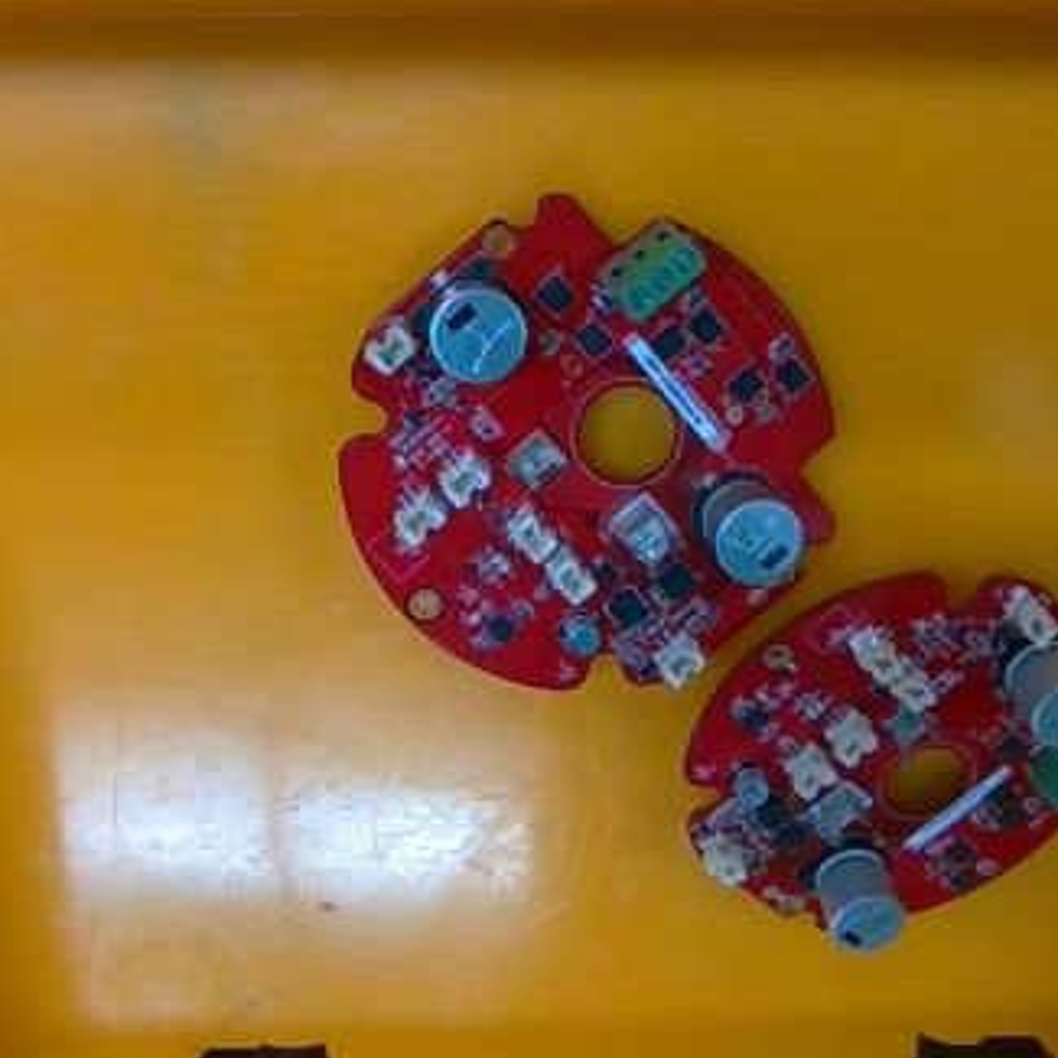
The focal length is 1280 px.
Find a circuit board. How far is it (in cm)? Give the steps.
Pixel: (483, 506)
Edge pixels: (407, 616), (760, 284)
Span in pixels = √((760 - 407)² + (616 - 284)²) = 485 px
Physical span ≈ 9.1 cm
Depth = focal length · physical span / span in pixels = 1280 · 9.1 / 485 = 24.0 cm
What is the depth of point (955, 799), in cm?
27.4
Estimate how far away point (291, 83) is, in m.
0.22
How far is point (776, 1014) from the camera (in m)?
0.30
